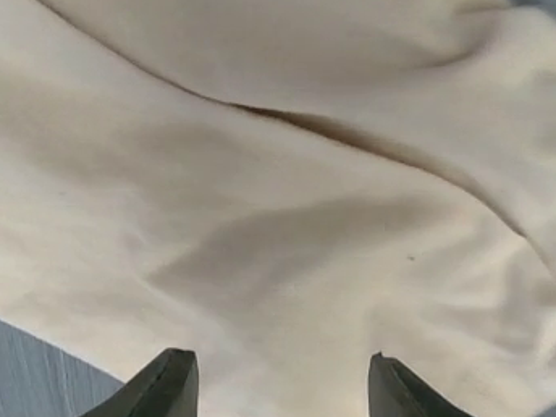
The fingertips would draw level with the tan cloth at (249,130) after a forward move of 0.056m.
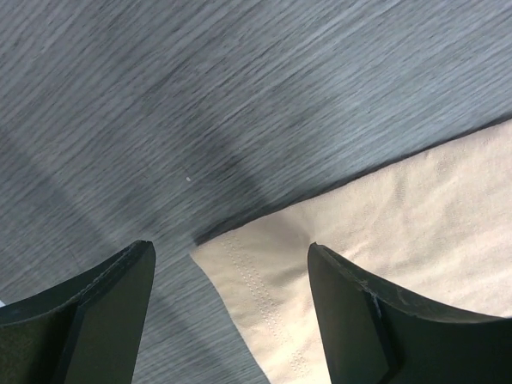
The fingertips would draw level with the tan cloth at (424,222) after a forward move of 0.010m.
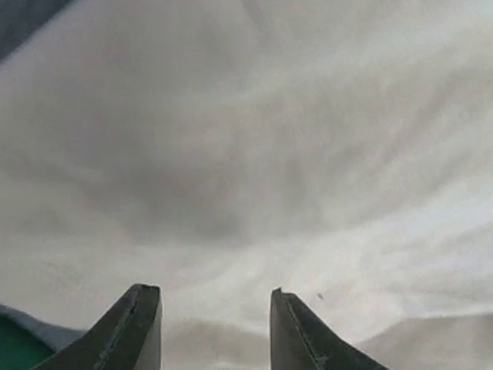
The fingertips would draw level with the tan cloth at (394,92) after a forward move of 0.023m.
